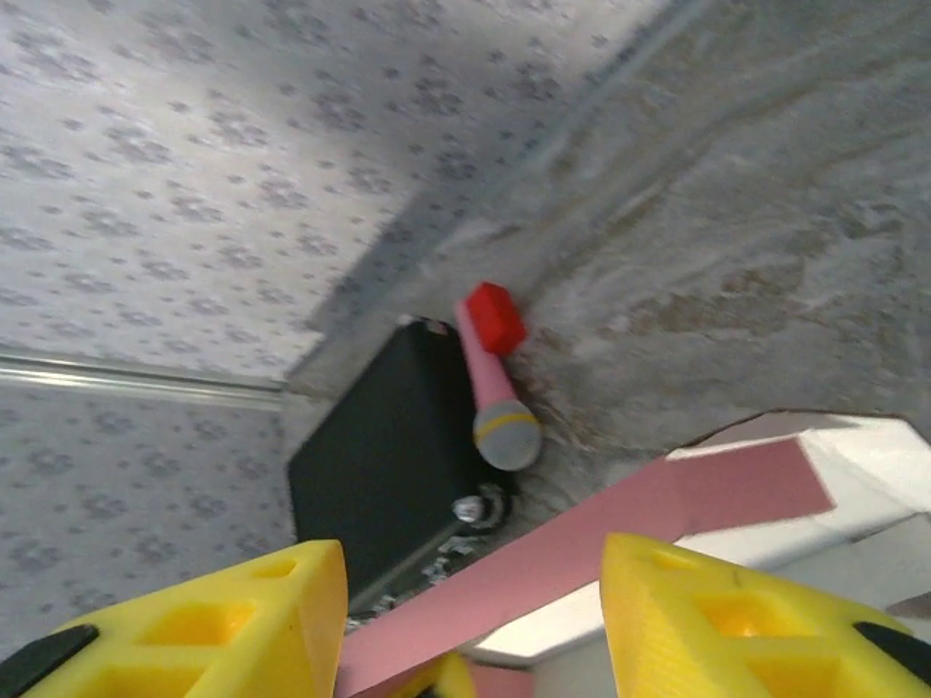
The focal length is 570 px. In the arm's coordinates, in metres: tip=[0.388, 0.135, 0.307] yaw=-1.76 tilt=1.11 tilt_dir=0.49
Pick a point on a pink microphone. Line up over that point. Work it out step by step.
Pink microphone: pixel (505, 428)
Spot straight below the gripper: (891, 544)
Offset right in the image: about -0.246 m
Offset up in the image: about 0.088 m
Image right, in the arm's axes = (cos(yaw), sin(yaw)) = (cos(-1.76), sin(-1.76)) = (-0.188, -0.982)
Image up, in the arm's axes = (-sin(yaw), cos(yaw)) = (0.982, -0.188)
Move = offset right * image right + offset up * image up = -0.246 * (-0.188, -0.982) + 0.088 * (0.982, -0.188) = (0.133, 0.225) m
Goal = tip + move = (0.388, 0.135) + (0.133, 0.225) = (0.521, 0.360) m
Length of the move = sqrt(0.133^2 + 0.225^2) = 0.261 m
Lined up before the move (within 0.02 m)? 0.261 >= 0.02, so no
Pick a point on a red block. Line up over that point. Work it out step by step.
Red block: pixel (496, 319)
Spot straight below the gripper: (891, 544)
Offset right in the image: about -0.262 m
Offset up in the image: about 0.186 m
Image right, in the arm's axes = (cos(yaw), sin(yaw)) = (cos(-1.76), sin(-1.76)) = (-0.188, -0.982)
Image up, in the arm's axes = (-sin(yaw), cos(yaw)) = (0.982, -0.188)
Move = offset right * image right + offset up * image up = -0.262 * (-0.188, -0.982) + 0.186 * (0.982, -0.188) = (0.232, 0.222) m
Goal = tip + move = (0.388, 0.135) + (0.232, 0.222) = (0.620, 0.357) m
Length of the move = sqrt(0.232^2 + 0.222^2) = 0.321 m
Lined up before the move (within 0.02 m)? 0.321 >= 0.02, so no
